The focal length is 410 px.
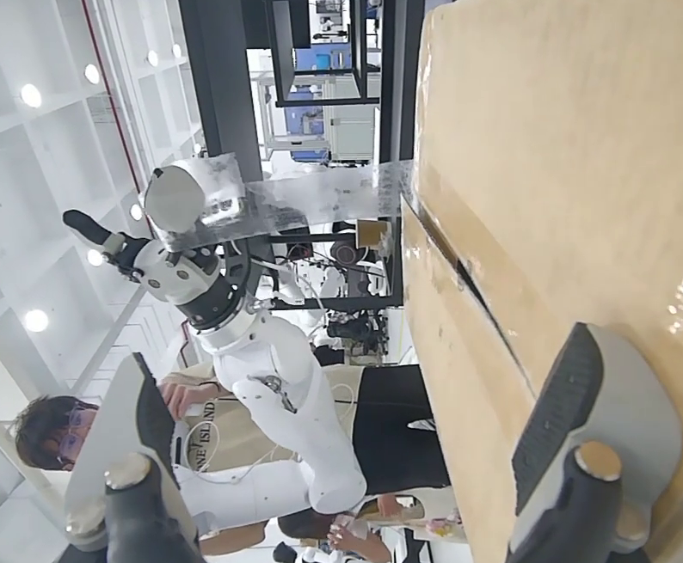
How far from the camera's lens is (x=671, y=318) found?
3.04 inches

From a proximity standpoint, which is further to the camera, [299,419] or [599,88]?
[299,419]

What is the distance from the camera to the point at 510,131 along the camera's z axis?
152 millimetres

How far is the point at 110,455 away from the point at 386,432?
969mm

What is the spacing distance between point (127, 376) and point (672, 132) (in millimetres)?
132

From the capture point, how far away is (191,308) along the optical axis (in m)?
0.421

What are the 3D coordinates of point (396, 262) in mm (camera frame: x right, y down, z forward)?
(112, -30, 883)

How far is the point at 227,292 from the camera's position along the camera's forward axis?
1.393 ft

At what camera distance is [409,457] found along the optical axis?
96.2cm

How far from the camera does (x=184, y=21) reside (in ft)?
2.180

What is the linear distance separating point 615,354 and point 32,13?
6.015 meters

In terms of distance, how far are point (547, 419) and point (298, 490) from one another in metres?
0.668

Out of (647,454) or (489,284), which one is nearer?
(647,454)

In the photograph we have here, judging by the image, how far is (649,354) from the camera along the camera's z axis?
0.081 m

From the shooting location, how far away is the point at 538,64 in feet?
0.422

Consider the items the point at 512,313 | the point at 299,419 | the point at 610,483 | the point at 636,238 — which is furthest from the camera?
the point at 299,419

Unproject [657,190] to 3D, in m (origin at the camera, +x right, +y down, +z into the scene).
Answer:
(0.066, -0.019, 0.082)

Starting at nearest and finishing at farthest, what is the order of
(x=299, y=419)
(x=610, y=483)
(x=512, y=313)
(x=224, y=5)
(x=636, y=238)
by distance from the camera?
(x=610, y=483), (x=636, y=238), (x=512, y=313), (x=299, y=419), (x=224, y=5)

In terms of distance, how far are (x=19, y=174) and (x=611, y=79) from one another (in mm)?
5459

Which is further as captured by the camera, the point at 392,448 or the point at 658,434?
the point at 392,448

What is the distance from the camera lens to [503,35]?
0.512ft

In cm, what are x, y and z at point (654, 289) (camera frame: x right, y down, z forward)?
(6.6, 0.2, 8.2)

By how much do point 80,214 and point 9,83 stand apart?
5.155 meters
